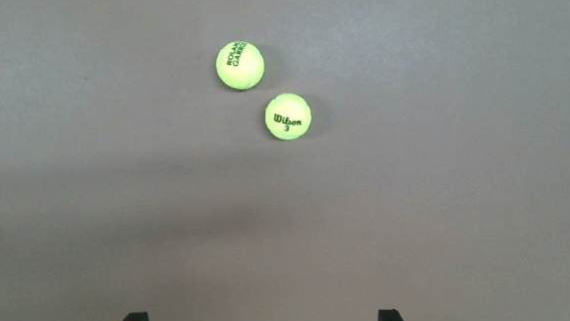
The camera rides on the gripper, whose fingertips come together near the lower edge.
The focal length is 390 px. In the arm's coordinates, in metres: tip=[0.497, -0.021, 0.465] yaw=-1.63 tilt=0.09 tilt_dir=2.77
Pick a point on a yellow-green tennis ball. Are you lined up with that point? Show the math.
Yellow-green tennis ball: pixel (239, 59)
Going straight down, the gripper lands at: (288, 153)
Offset right in the picture: about -0.063 m
Offset up in the picture: about 0.140 m
Picture right, in the arm's axes = (cos(yaw), sin(yaw)) = (cos(-1.63), sin(-1.63)) = (-0.059, -0.998)
Picture up, in the arm's axes = (-sin(yaw), cos(yaw)) = (0.998, -0.059)
Move = offset right * picture right + offset up * picture up = -0.063 * (-0.059, -0.998) + 0.140 * (0.998, -0.059) = (0.143, 0.055) m
New position = tip + move = (0.497, -0.021) + (0.143, 0.055) = (0.640, 0.034) m
Distance to move = sqrt(0.143^2 + 0.055^2) = 0.153 m
Lined up (within 0.02 m)? 0.153 >= 0.02, so no
